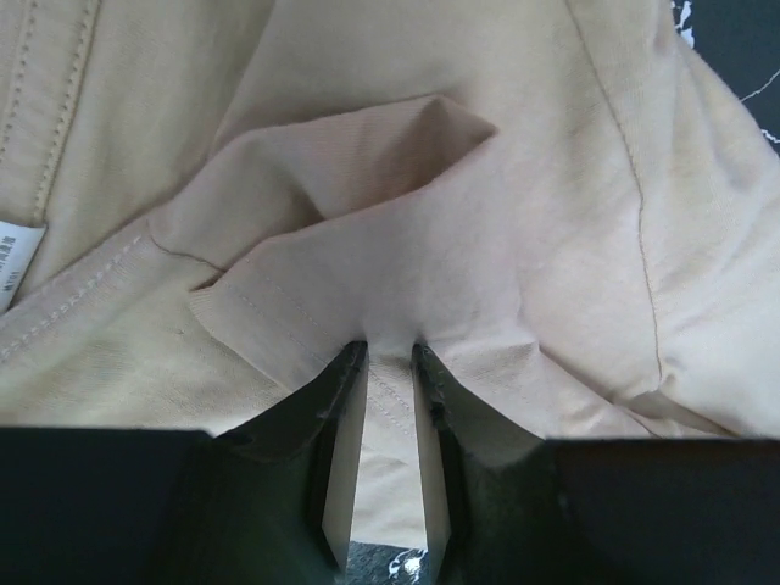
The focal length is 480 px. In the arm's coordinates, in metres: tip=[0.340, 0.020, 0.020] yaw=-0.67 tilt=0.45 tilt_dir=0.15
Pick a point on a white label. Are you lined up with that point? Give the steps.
White label: pixel (11, 262)
Spot straight below the gripper: (385, 358)
Gap right in the picture: about -0.087 m
Gap up in the picture: about 0.045 m
Picture right, in the arm's axes = (cos(yaw), sin(yaw)) = (cos(-0.67), sin(-0.67)) = (0.784, -0.621)
Picture up, in the arm's axes = (-sin(yaw), cos(yaw)) = (0.621, 0.784)
Move = gap right * picture right + gap up * picture up = -0.087 * (0.784, -0.621) + 0.045 * (0.621, 0.784) = (-0.040, 0.089) m
Goal = tip + move = (0.340, 0.020) + (-0.040, 0.089) = (0.300, 0.109) m
Distance to move = sqrt((-0.040)^2 + 0.089^2) = 0.098 m
Lined up (within 0.02 m)? 0.098 >= 0.02, so no
